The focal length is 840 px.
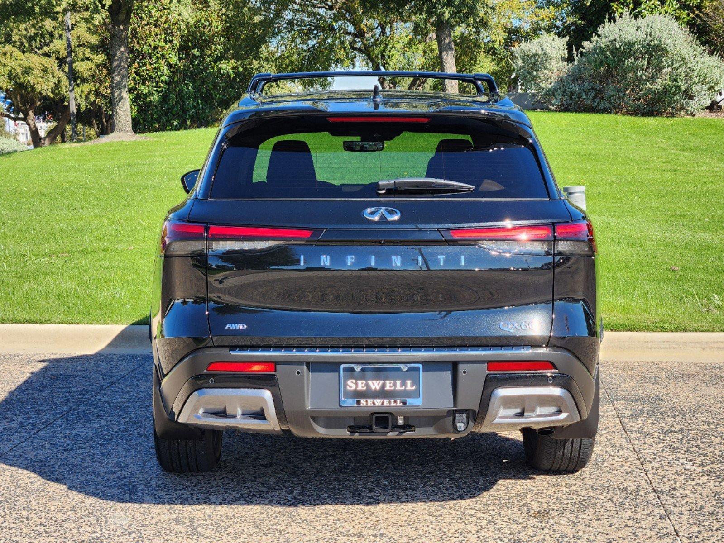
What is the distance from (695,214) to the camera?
13375 millimetres

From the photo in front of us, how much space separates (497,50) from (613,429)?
154 ft

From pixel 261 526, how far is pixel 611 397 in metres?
3.09

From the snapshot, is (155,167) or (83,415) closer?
(83,415)

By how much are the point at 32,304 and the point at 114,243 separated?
11.0ft

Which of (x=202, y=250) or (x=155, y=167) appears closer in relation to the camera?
(x=202, y=250)

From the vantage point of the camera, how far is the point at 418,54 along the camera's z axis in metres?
43.1

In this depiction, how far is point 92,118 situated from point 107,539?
58.1 meters

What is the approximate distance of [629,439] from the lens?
4.95 m

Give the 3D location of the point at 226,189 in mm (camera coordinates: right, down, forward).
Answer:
(-591, -357, 3674)

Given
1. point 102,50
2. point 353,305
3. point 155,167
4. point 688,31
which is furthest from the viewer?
point 102,50

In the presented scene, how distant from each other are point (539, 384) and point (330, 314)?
0.92 m

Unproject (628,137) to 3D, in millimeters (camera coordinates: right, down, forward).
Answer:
(7177, -3613, 22656)

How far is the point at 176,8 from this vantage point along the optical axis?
2753 centimetres

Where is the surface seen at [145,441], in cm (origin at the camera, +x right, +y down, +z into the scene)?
(-127, 99, 492)

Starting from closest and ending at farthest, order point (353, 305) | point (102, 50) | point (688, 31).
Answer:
point (353, 305), point (688, 31), point (102, 50)

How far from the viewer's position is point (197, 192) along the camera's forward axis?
12.3 ft

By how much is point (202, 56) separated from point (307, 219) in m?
41.8

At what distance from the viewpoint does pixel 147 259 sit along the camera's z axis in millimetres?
10609

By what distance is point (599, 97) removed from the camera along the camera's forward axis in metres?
28.0

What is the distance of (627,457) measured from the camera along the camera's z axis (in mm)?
4633

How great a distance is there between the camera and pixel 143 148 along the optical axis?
78.6ft

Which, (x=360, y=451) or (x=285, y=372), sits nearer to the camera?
(x=285, y=372)
